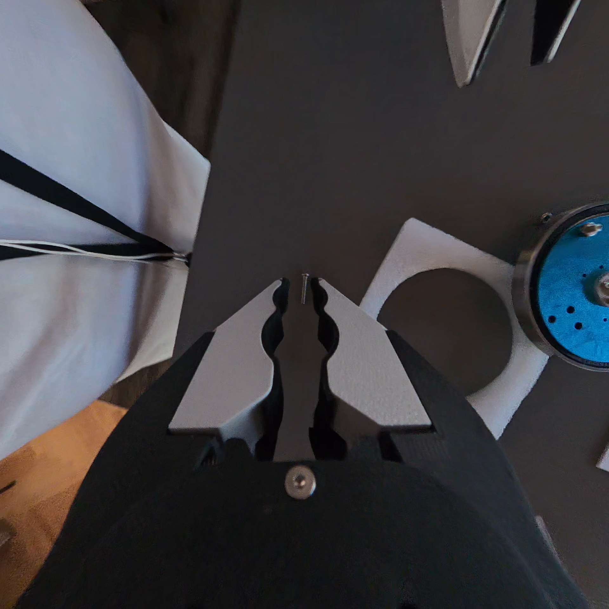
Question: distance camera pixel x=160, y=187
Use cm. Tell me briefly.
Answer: Roughly 20.7 centimeters from the viewpoint.

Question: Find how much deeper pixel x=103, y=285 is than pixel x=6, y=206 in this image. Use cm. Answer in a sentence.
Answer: Depth difference is 4.7 centimeters.

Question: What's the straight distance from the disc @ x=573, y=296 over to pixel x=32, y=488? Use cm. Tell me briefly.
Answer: Just about 261.9 centimeters.

